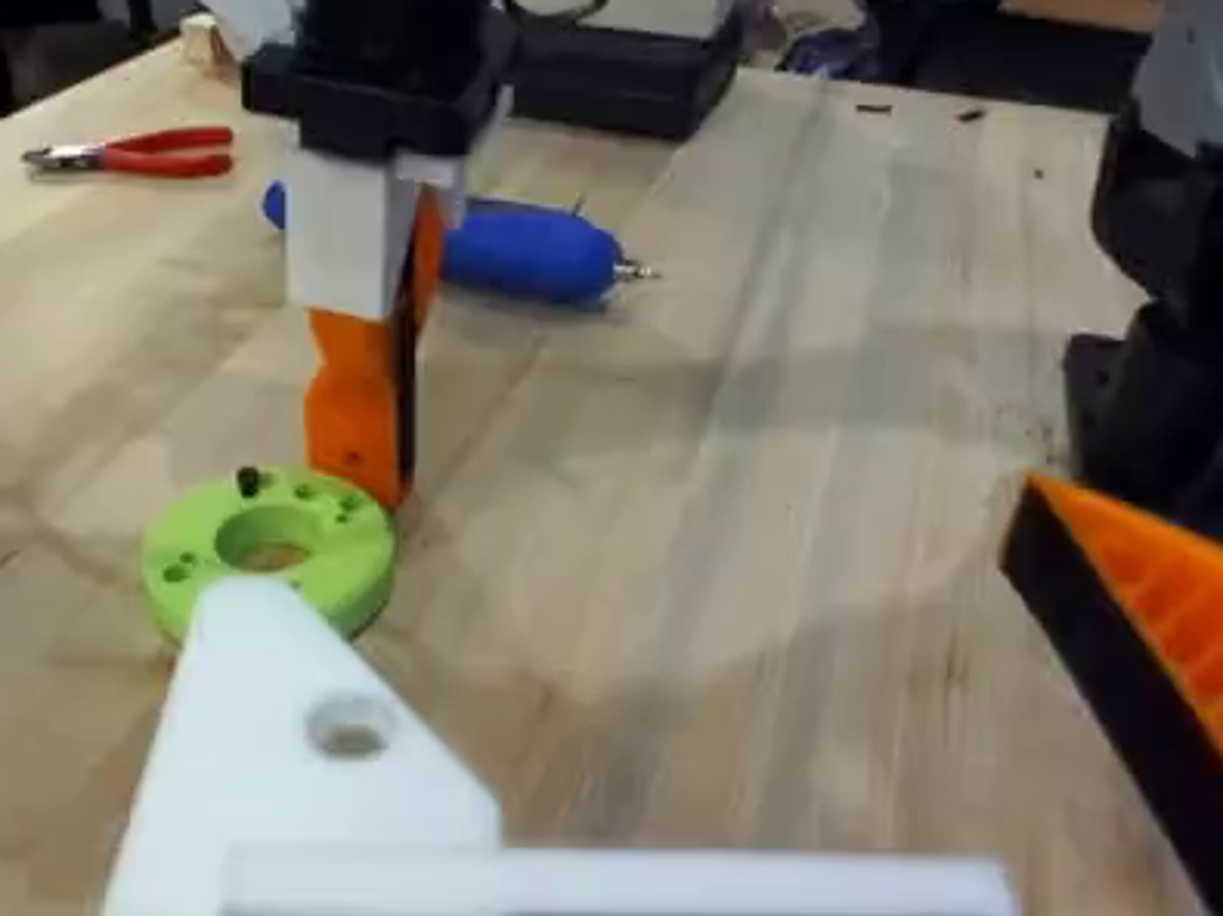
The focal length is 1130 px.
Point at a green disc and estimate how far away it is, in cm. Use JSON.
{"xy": [277, 521], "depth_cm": 41.9}
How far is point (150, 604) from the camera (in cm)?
38.4
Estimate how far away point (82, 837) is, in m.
0.325
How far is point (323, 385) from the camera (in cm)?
42.4
